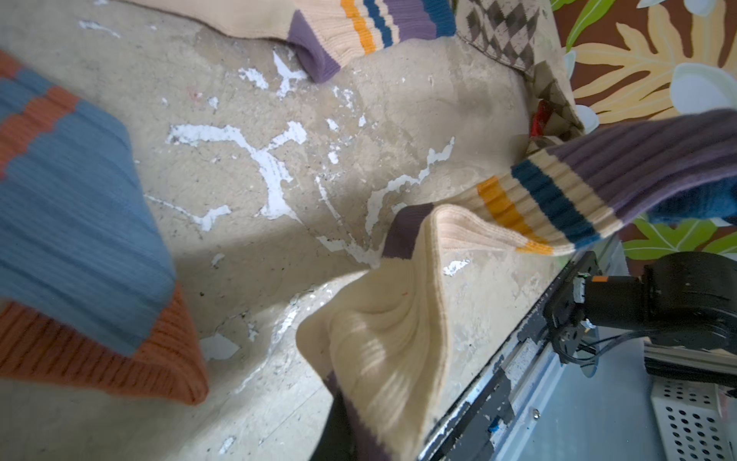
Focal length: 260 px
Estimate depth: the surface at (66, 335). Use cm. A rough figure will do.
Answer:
9
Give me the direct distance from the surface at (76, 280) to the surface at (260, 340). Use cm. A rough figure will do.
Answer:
7
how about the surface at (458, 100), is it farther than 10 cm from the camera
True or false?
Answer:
True
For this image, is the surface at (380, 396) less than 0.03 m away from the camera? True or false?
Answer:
False
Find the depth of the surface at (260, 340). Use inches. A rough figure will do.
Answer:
5
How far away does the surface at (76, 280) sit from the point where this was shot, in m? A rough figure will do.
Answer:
0.09
